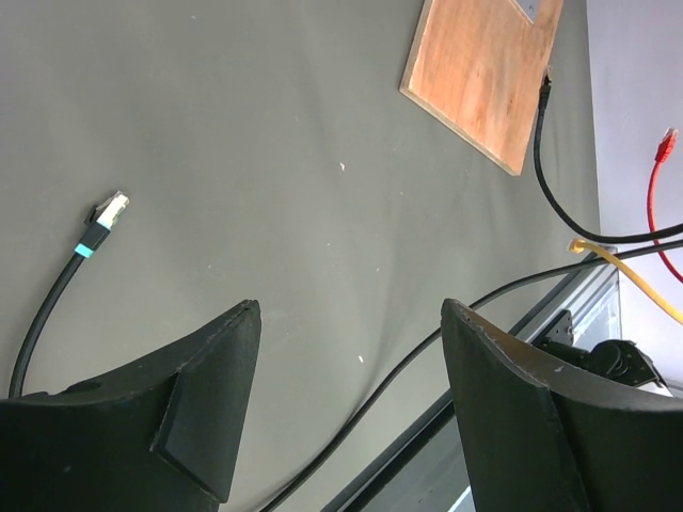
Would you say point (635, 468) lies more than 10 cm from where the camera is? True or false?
false
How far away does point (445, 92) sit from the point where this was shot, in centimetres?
42.7 cm
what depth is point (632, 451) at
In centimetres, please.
5.0 cm
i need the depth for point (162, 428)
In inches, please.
2.9 in
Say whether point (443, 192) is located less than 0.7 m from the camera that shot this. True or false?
true
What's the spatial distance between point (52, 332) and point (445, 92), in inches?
15.6 in
